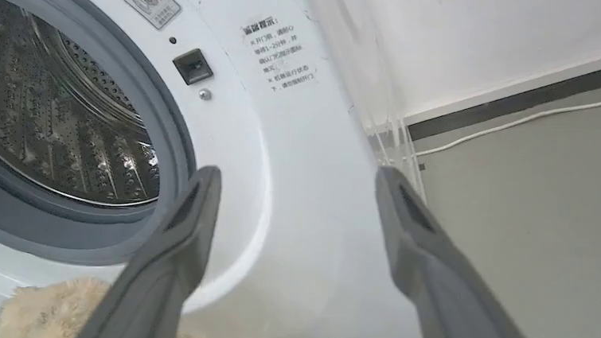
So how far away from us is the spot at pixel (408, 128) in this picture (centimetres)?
88 centimetres

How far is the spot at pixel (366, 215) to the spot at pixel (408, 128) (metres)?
0.60 metres

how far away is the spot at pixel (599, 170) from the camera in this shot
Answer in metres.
0.64 metres

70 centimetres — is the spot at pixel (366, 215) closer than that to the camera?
Yes

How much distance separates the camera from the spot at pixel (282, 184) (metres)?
0.31 metres

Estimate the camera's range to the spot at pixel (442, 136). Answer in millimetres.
865 millimetres

